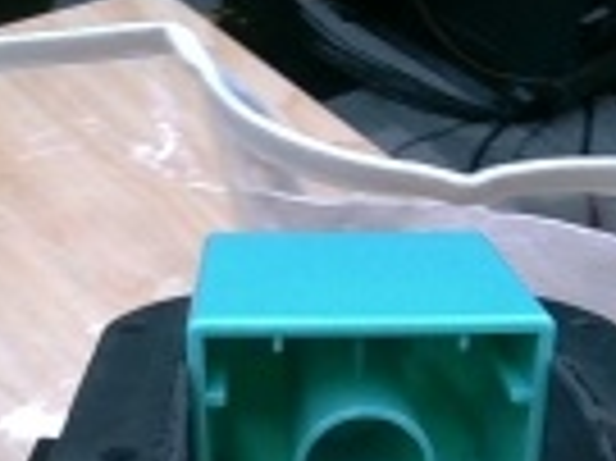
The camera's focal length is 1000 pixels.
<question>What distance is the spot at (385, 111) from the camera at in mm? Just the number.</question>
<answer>1710</answer>
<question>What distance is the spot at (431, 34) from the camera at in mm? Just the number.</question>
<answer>1691</answer>
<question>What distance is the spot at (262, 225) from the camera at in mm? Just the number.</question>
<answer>275</answer>
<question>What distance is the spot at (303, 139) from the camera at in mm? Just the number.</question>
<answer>230</answer>
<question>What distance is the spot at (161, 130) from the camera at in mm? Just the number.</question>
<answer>538</answer>
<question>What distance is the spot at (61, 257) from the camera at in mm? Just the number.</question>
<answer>453</answer>
